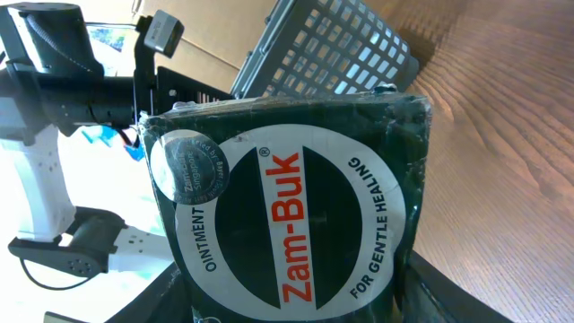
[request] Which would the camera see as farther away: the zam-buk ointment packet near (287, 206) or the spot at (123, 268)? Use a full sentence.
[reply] Comparing the spot at (123, 268) and the zam-buk ointment packet near (287, 206), the more distant object is the spot at (123, 268).
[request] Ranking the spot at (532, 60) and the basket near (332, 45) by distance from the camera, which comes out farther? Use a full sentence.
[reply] Between the spot at (532, 60) and the basket near (332, 45), the greater distance from the camera belongs to the basket near (332, 45).
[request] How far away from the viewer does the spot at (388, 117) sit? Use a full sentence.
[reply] The spot at (388, 117) is at a depth of 2.5 inches.
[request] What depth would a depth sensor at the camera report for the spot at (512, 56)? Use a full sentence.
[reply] In camera coordinates, the spot at (512, 56) has a depth of 15.2 inches.
